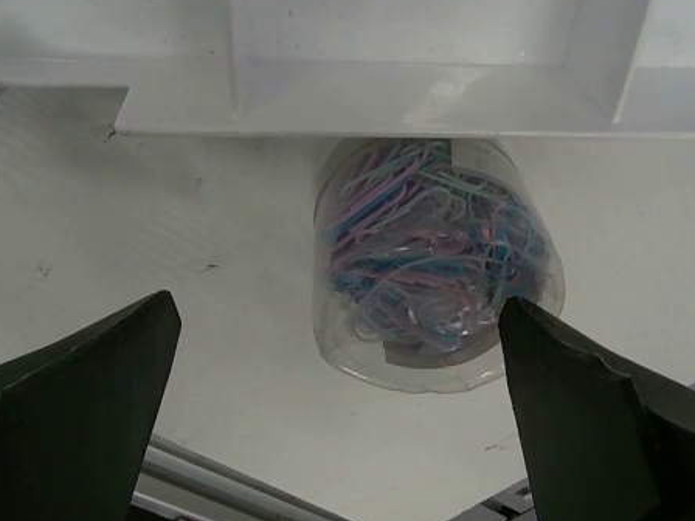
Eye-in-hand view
Q1. Give the along-axis distance from the fingertip plane to the tray seen at (408, 113). I need it in centimetres. Roughly is fine. Just the number.
A1. 2

Q2. Say whether the arm needs to shift left or right to align with the tray seen at (408, 113).
A2. right

